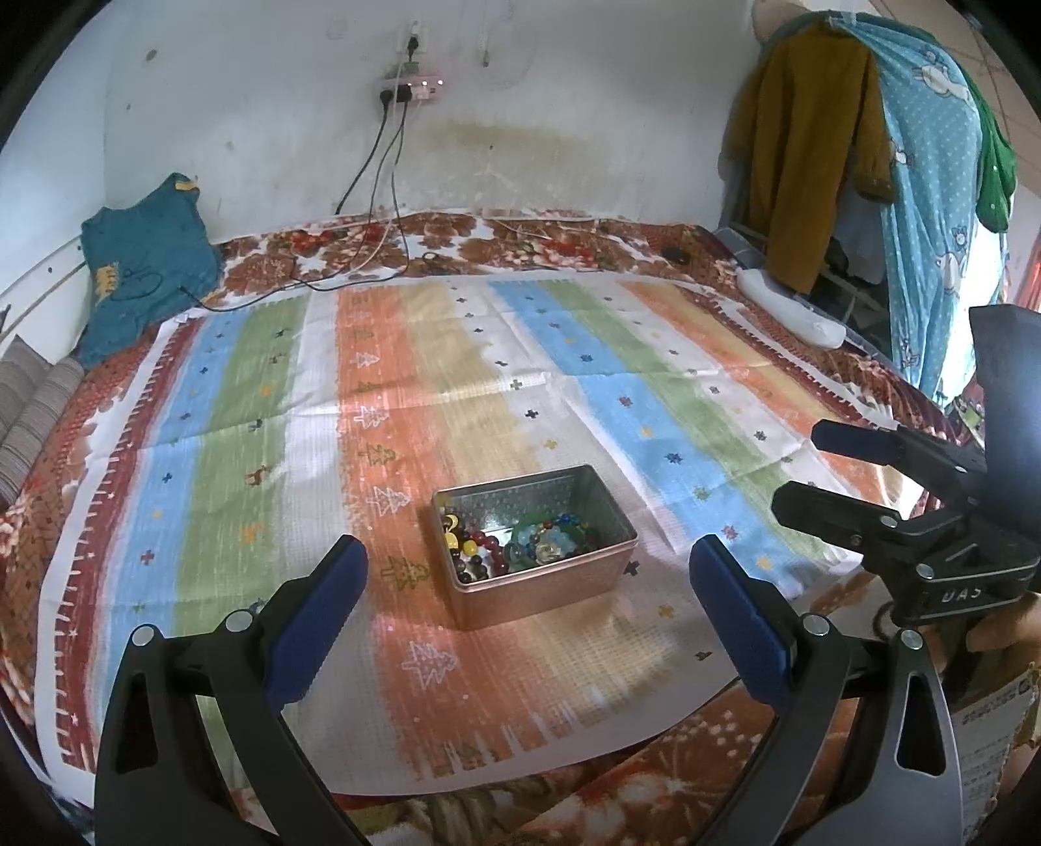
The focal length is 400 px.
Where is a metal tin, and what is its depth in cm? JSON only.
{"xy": [493, 506], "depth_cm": 33.5}
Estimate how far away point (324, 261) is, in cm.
78.7
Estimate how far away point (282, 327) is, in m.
0.576
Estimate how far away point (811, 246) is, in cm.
85.5
